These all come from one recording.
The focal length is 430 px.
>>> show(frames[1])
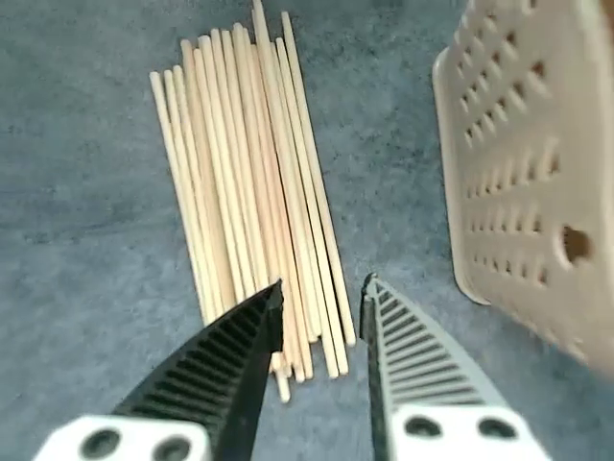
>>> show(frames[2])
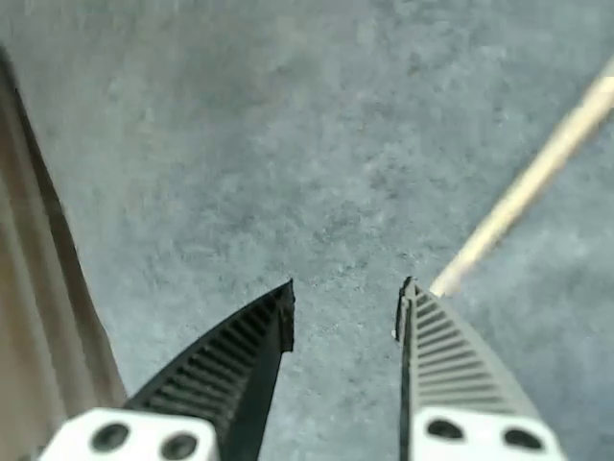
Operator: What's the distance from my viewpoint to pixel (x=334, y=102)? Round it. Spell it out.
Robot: seventeen centimetres
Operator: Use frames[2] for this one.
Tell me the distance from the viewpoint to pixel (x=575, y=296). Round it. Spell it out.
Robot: fourteen centimetres
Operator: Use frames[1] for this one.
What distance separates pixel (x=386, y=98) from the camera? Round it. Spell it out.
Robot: twenty-four centimetres
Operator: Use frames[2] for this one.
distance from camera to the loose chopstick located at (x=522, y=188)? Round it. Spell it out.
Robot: fourteen centimetres
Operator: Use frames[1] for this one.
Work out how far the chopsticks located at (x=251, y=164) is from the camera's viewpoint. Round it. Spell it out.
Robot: twenty-five centimetres
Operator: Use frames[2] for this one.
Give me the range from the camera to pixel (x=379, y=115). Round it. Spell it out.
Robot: sixteen centimetres
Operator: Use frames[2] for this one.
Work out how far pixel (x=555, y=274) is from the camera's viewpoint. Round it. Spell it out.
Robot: fourteen centimetres
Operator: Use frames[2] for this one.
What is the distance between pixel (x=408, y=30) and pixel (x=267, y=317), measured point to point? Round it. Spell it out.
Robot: eleven centimetres
